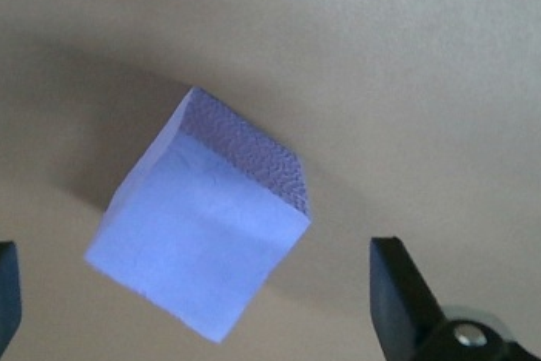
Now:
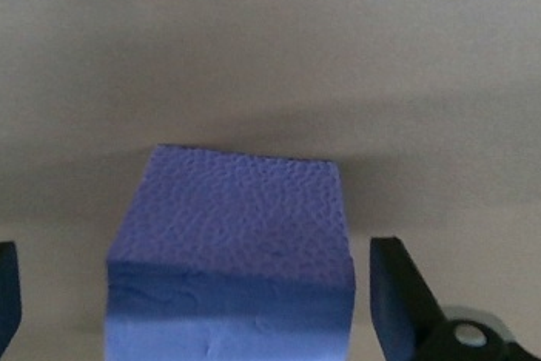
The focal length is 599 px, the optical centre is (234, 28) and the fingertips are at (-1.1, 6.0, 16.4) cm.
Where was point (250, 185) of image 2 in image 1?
[250, 144]
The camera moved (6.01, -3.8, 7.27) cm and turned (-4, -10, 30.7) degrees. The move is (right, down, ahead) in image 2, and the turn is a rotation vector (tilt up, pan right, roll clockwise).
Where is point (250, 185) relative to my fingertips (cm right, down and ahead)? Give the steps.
Match in image 1: (250, 144)
Lens distortion: small
Corrected for the turn = (250, 144) rotated by (4, 10, -30.7) degrees = (398, 53)
Parallax in x = 398 - 250 = 148 px
Pixels from centre = 398 - 234 = 164 px
Depth = (focal length * move right - pixels from centre * move ahead) / parallax = (599 * 6.01 - 164 * 7.27) / 148 = (3599.99 - 1192.28) / 148 = 2407.71 / 148 = 16.3 cm
Right of the camera = (x - centre x) * depth / focal length = (250 - 234) * 16.3 / 599 = 0.4 cm
Down from the camera = (y - centre y) * depth / focal length = (185 - 28) * 16.3 / 599 = 4.3 cm
From the fingertips = (right, down, depth) - fingertips = (0.4, 4.3, 16.3) - (-1.1, 6.0, 16.4) = (1.5, -1.7, -0.1) cm
Would closing now pinch that exact spot? maybe
